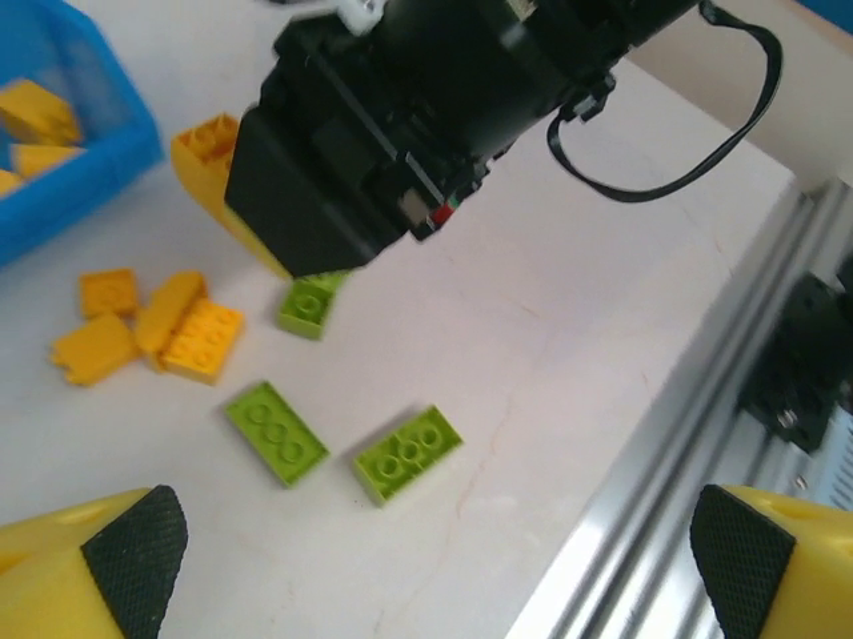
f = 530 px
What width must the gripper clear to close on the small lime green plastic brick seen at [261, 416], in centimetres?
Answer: 3.1cm.
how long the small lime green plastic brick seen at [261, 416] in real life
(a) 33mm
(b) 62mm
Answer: (b)
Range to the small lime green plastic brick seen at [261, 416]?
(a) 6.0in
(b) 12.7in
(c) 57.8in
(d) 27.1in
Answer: (b)
